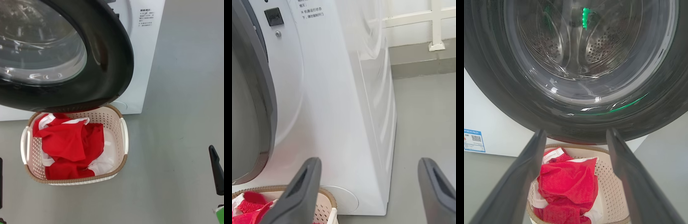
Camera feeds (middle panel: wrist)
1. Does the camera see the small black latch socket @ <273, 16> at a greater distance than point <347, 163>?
no
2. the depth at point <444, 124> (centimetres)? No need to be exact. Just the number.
87
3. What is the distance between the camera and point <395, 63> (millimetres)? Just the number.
1227
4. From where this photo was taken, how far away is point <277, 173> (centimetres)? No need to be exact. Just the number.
55
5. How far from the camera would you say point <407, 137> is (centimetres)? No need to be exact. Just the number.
86
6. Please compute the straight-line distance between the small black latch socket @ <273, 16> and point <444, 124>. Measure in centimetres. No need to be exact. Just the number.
70
